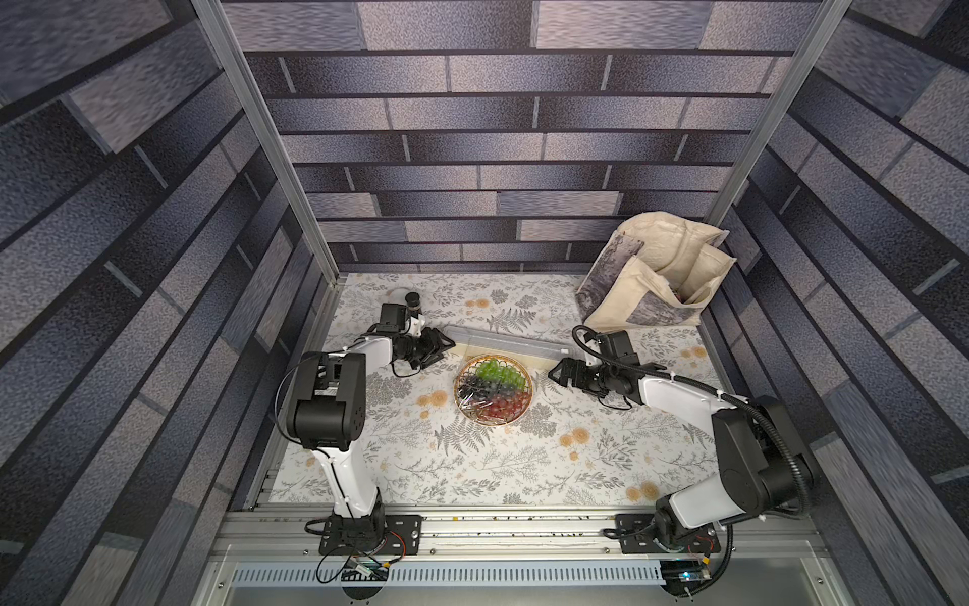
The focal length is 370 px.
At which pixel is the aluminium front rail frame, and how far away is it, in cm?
(555, 557), 74.4 cm
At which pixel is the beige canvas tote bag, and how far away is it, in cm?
(657, 269), 109.1 cm
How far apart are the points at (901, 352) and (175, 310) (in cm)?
123.0
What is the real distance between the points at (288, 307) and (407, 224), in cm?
41.0
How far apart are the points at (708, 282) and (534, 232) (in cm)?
50.6
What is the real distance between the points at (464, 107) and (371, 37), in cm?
23.3
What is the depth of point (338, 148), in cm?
93.8
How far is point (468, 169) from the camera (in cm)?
99.6
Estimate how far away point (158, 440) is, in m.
0.614
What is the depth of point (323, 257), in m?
1.190
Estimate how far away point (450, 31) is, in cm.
76.1
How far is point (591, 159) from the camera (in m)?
0.977
